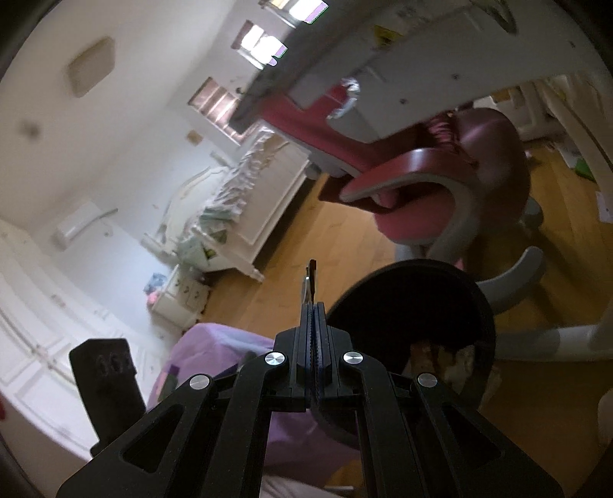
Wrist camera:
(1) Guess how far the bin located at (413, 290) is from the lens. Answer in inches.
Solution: 16in
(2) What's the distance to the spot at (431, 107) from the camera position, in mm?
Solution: 196mm
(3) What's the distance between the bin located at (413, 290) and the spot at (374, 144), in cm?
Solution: 30cm
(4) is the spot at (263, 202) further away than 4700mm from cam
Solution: No
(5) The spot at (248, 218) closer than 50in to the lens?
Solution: No
